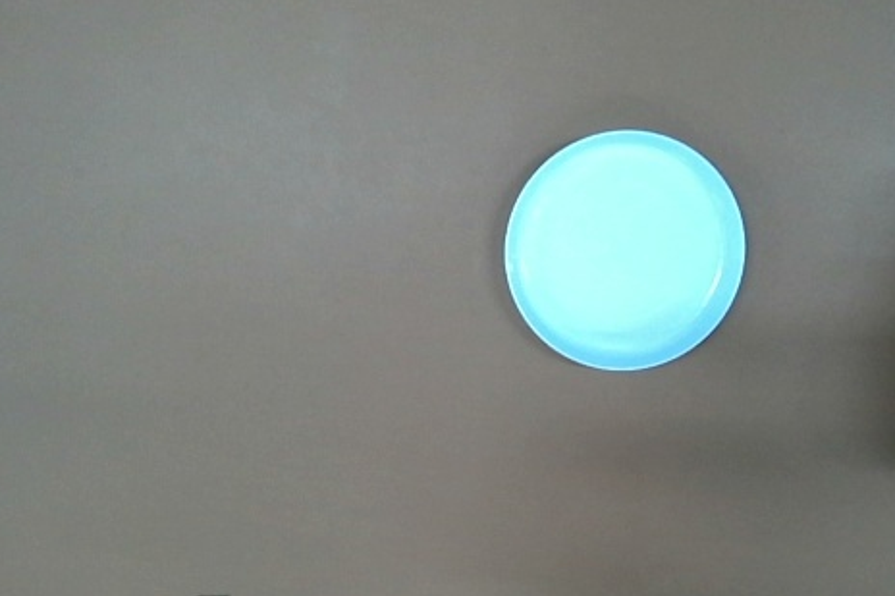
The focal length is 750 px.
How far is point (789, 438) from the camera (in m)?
0.617
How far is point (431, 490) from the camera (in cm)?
64.1
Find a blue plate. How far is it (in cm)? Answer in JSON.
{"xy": [623, 230], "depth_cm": 58.8}
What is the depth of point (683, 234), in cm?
58.5
